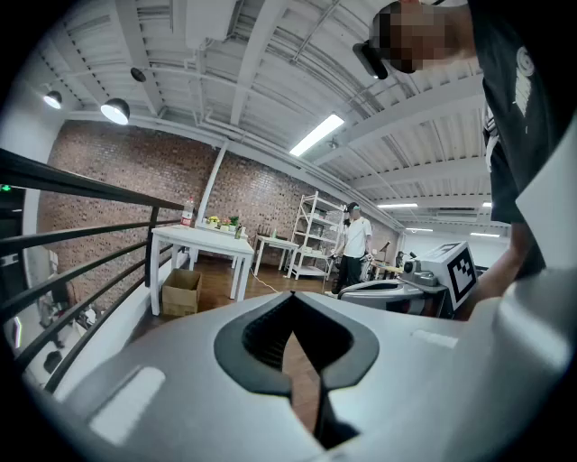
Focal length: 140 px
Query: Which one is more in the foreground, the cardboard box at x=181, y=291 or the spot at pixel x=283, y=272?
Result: the cardboard box at x=181, y=291
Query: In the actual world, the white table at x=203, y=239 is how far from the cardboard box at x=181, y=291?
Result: approx. 48 cm
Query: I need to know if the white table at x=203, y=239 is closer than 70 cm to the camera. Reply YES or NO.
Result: NO
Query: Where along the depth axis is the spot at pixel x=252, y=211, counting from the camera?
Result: approx. 286 cm
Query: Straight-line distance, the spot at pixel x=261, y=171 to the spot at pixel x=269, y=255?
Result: approx. 191 cm
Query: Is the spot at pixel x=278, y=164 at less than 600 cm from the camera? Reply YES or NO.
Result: YES
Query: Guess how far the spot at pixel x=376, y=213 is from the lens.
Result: approx. 473 cm
